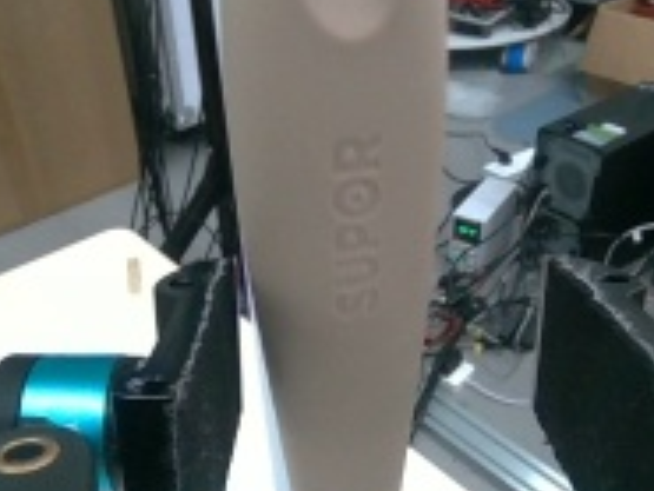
Question: Does pixel (37,178) appear closer to the camera than the handle at pixel (337,217) in this picture?
Answer: Nope.

Question: Give the depth of pixel (500,153) relative to the camera. [m] Answer in a sentence.
Answer: It's 2.227 m away.

Question: please estimate depth for pixel (503,227)
[m] Tell me briefly.
Answer: 1.797 m.

Question: the depth at pixel (358,319) (m)? Tell me briefly.
Answer: Looks like 0.116 m.

